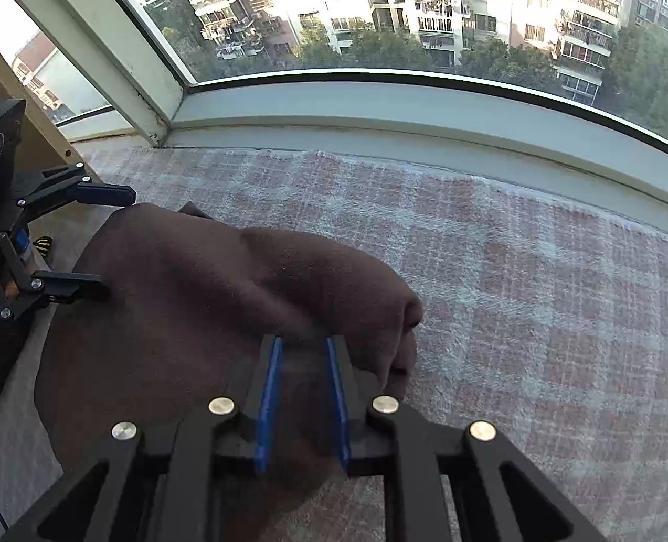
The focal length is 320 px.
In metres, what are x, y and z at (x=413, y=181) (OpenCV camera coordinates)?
(0.053, -0.059, 0.205)

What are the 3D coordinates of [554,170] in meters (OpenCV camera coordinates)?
(0.156, -0.068, 0.179)

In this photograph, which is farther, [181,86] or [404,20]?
[181,86]

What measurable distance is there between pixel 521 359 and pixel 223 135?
29.6 centimetres

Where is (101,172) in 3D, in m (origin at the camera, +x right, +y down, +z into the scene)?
(-0.291, -0.124, 0.316)

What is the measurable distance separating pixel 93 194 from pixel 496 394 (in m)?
0.309

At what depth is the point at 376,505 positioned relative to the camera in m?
0.140

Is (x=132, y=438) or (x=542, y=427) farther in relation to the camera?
(x=542, y=427)

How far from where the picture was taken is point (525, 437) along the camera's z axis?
133mm

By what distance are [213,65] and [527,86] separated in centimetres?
27.8

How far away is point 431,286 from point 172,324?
0.465ft

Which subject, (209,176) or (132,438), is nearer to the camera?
(132,438)

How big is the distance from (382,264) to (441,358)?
6.3 centimetres

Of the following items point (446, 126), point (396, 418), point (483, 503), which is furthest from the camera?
point (446, 126)

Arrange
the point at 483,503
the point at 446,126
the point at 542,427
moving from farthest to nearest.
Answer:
1. the point at 446,126
2. the point at 542,427
3. the point at 483,503

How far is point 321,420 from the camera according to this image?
0.119 metres

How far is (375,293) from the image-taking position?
0.136 metres

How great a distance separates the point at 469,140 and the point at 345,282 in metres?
0.144

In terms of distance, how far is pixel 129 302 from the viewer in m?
0.159

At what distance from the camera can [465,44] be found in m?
0.169

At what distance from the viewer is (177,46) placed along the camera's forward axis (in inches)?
9.03

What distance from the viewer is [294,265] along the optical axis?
15.0cm

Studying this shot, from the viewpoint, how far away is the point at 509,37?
0.488ft
